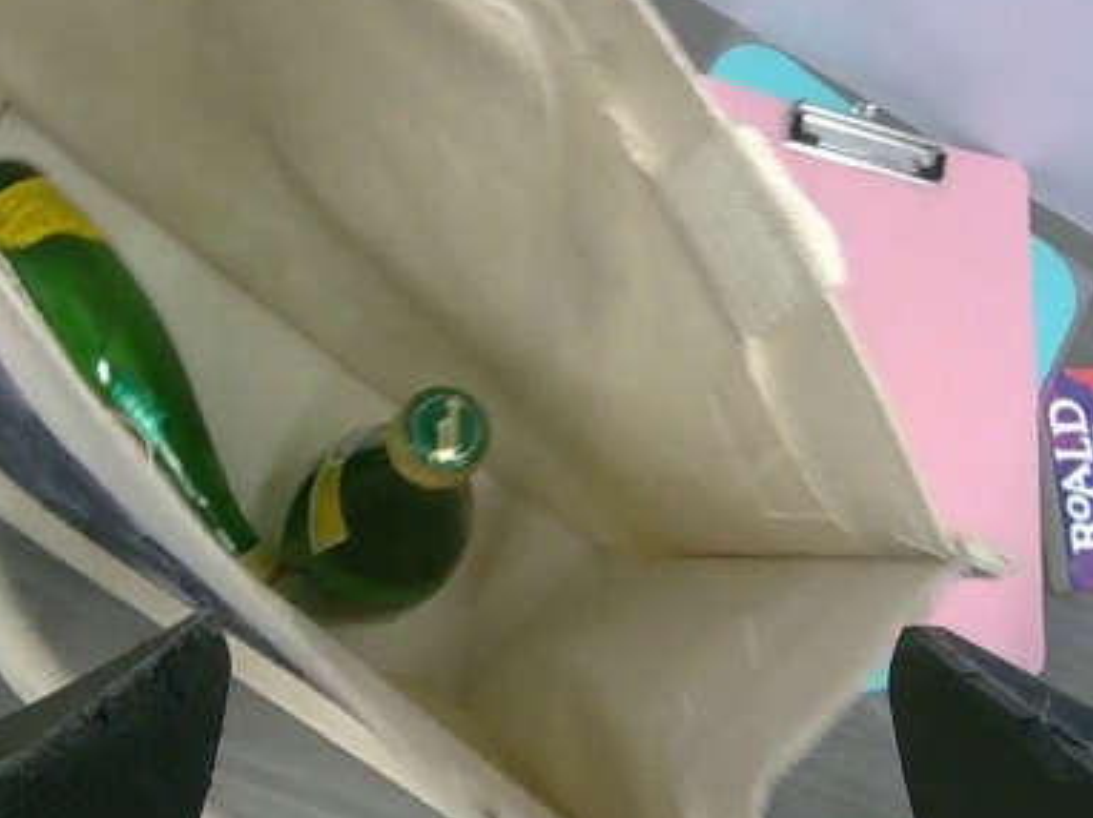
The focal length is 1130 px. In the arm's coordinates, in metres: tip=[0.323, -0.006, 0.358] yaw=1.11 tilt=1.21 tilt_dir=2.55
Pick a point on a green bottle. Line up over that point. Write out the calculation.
Green bottle: pixel (92, 307)
Where the gripper would land: (296, 804)
Offset right in the image: about -0.095 m
Offset up in the image: about 0.173 m
Image right, in the arm's axes = (cos(yaw), sin(yaw)) = (cos(1.11), sin(1.11)) = (0.445, 0.896)
Image up, in the arm's axes = (-sin(yaw), cos(yaw)) = (-0.896, 0.445)
Move = offset right * image right + offset up * image up = -0.095 * (0.445, 0.896) + 0.173 * (-0.896, 0.445) = (-0.197, -0.008) m
Goal = tip + move = (0.323, -0.006) + (-0.197, -0.008) = (0.126, -0.014) m
Distance to move = sqrt((-0.197)^2 + (-0.008)^2) = 0.197 m
Lined up before the move (within 0.02 m)? 0.197 >= 0.02, so no
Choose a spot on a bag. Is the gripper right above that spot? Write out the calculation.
Bag: pixel (393, 144)
Where the gripper would land: (296, 804)
Offset right in the image: about -0.004 m
Offset up in the image: about 0.189 m
Image right, in the arm's axes = (cos(yaw), sin(yaw)) = (cos(1.11), sin(1.11)) = (0.445, 0.896)
Image up, in the arm's axes = (-sin(yaw), cos(yaw)) = (-0.896, 0.445)
Move = offset right * image right + offset up * image up = -0.004 * (0.445, 0.896) + 0.189 * (-0.896, 0.445) = (-0.171, 0.081) m
Goal = tip + move = (0.323, -0.006) + (-0.171, 0.081) = (0.152, 0.075) m
Distance to move = sqrt((-0.171)^2 + 0.081^2) = 0.189 m
Lined up (within 0.02 m)? 0.189 >= 0.02, so no
